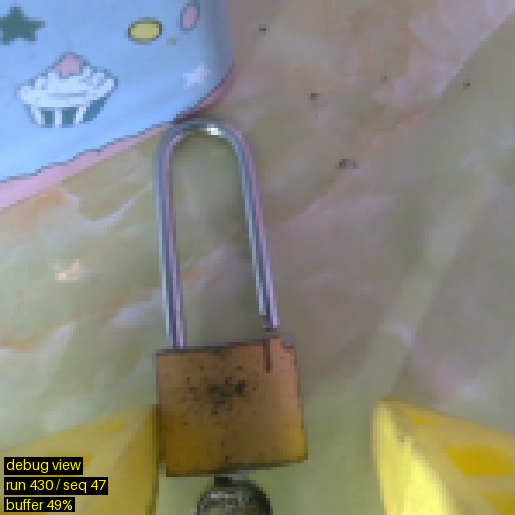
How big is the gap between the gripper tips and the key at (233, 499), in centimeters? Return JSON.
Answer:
{"estimate_cm": 1.7}
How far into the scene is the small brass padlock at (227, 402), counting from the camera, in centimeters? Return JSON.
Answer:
{"estimate_cm": 8.5}
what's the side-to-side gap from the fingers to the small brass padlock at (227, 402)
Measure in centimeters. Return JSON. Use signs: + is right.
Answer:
{"right_cm": -0.8}
